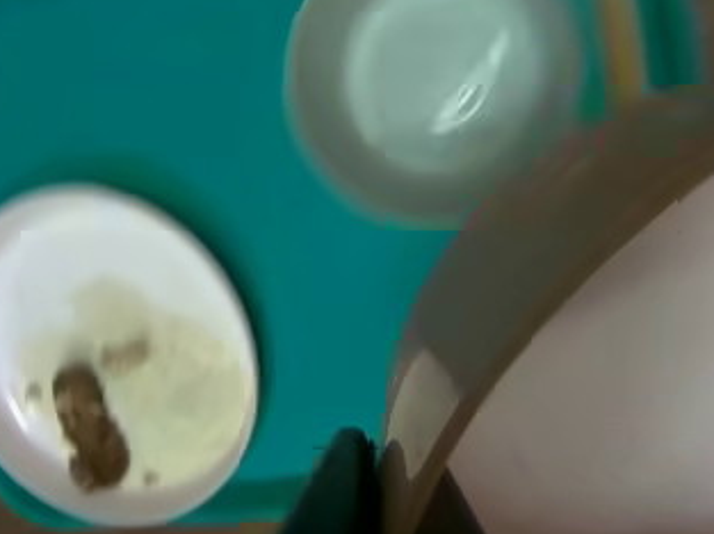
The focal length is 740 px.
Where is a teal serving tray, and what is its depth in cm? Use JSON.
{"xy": [83, 67], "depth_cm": 38.4}
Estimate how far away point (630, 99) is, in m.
0.324
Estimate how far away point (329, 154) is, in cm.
33.6
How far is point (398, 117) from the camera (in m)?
0.345
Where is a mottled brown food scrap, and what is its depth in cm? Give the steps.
Position in the image: (90, 427)
Edges: (76, 362), (105, 487)
Size in the image = √((105 - 76)² + (487 - 362)²) = 128 px
Actual size ≈ 7.0 cm
Distance = focal length × actual size / size in the image = 740 × 7.0 / 128 = 40.5 cm
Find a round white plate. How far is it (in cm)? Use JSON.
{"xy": [74, 236], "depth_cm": 39.7}
